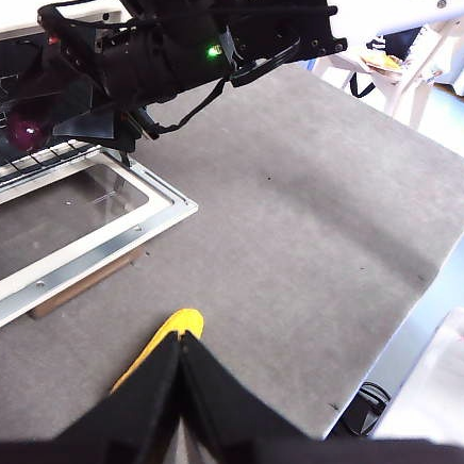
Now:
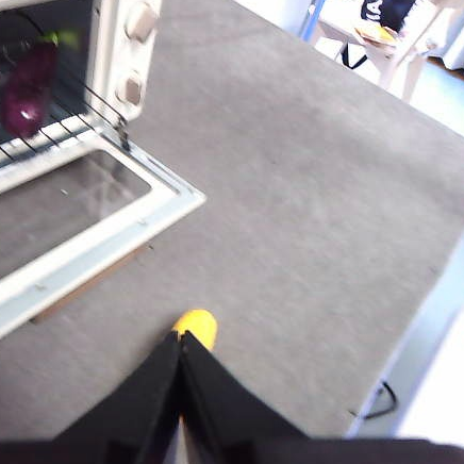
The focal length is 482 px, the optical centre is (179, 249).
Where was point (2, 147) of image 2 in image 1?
[12, 162]
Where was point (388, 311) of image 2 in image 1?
[375, 315]
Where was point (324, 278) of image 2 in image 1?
[312, 283]
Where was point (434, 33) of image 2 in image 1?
[439, 60]
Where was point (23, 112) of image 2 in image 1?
[29, 129]
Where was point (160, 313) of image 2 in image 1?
[152, 312]
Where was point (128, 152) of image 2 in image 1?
[127, 167]
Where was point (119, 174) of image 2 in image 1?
[120, 187]
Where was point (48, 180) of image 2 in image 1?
[53, 192]
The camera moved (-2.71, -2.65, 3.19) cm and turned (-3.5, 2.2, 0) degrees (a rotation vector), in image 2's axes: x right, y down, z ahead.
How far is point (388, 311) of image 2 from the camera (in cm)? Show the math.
Match in image 1: (375, 315)
Lens distortion: small
With the camera's turn undone = (375, 315) rotated by (3.5, -2.2, 0) degrees = (353, 284)
Shift in x = 353 − 388 = -35 px
Pixels from centre = 353 − 179 = 174 px
Depth = (focal length × move right − pixels from centre × move ahead) / shift = (482 × (-2.71) − 174 × 3.19) / (-35) = (-1306.22 − 555.06) / (-35) = -1861.28 / (-35) = 53.2 cm
